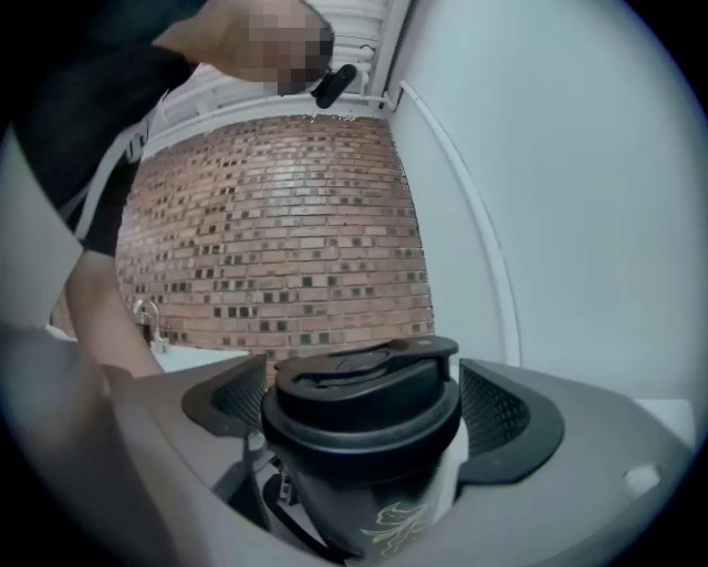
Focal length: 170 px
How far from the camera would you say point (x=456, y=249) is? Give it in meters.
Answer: 0.567 m
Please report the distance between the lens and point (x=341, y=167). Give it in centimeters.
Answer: 85.6 cm
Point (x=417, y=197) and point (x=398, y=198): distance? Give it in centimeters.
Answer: 10.4 cm
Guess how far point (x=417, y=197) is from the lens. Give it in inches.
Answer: 31.9 in
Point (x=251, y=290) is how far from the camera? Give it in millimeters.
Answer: 650 mm
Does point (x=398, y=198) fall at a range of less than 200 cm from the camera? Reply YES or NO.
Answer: YES
